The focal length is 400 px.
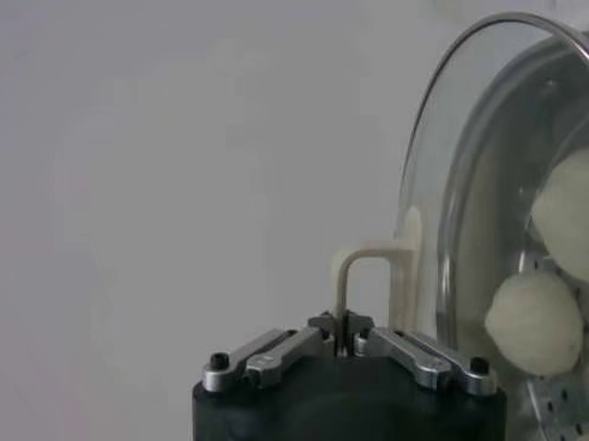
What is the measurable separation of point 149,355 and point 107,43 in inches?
15.38

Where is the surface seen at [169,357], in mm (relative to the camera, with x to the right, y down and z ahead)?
(-154, 171, 501)

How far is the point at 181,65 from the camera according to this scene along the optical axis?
0.501 metres

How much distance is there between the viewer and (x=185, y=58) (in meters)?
0.501

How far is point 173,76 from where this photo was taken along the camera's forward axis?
502 millimetres

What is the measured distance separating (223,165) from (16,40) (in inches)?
11.73

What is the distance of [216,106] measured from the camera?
0.499 metres

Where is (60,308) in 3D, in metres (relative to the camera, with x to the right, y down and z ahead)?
(-0.288, 0.109, 0.505)

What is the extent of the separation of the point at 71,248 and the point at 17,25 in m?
0.282

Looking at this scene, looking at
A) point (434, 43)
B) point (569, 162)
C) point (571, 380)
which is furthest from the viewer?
point (434, 43)

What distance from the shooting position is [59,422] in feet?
1.646

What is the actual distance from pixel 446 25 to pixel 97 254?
0.521 meters

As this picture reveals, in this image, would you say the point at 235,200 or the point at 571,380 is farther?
the point at 235,200

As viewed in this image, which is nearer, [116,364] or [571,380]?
[571,380]

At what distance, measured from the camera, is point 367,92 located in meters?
0.488

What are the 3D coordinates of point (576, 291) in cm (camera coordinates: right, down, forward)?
(19.1, 4.8, 25.2)

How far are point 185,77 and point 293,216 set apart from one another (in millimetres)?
219

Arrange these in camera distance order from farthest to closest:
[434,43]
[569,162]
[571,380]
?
[434,43] → [571,380] → [569,162]

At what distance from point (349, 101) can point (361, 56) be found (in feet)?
0.189

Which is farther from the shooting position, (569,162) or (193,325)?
(193,325)

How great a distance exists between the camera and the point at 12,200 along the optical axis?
508 mm

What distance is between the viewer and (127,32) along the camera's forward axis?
0.505m

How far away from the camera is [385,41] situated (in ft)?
1.595
